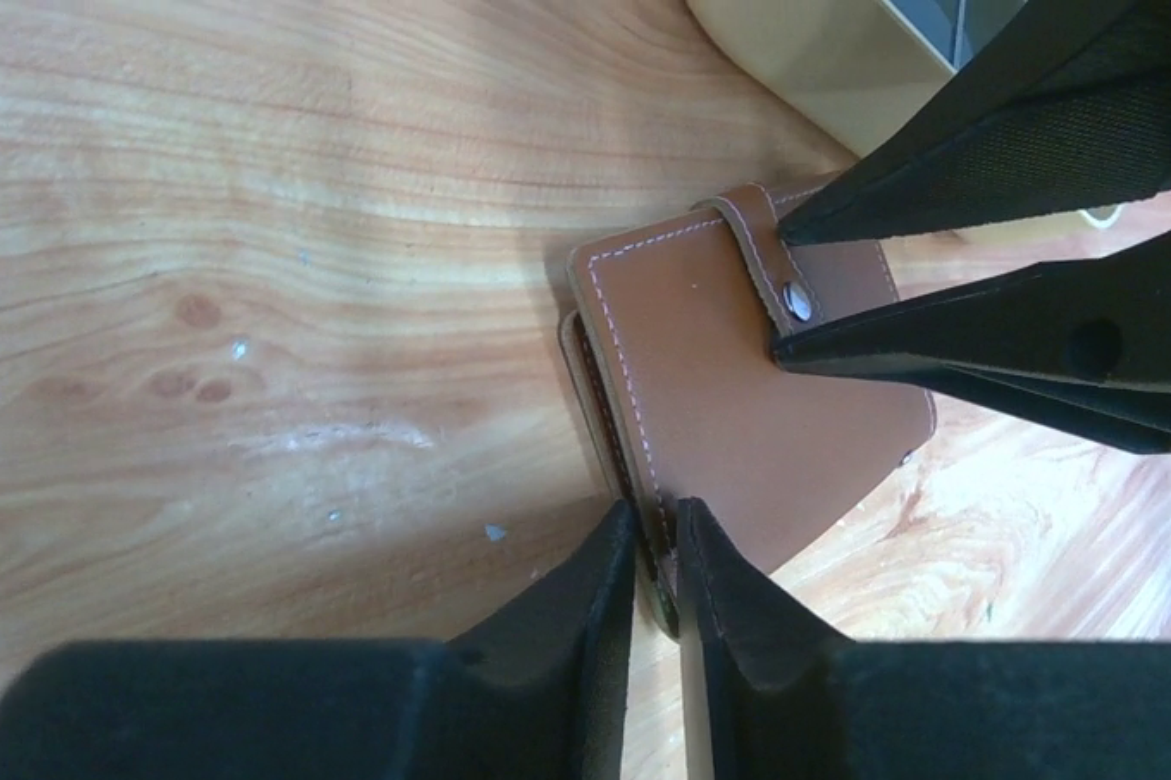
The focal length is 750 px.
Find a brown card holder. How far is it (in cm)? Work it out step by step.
Pixel: (731, 431)
Edges: (688, 213), (809, 541)
Size in pixels = √((809 − 688)² + (541 − 213)²) = 350 px
Real size ≈ 8.1 cm
Distance from the camera = focal length × real size / size in pixels = 750 × 8.1 / 350 = 17.4 cm
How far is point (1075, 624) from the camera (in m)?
0.320
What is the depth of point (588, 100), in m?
0.150
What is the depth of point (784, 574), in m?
0.188
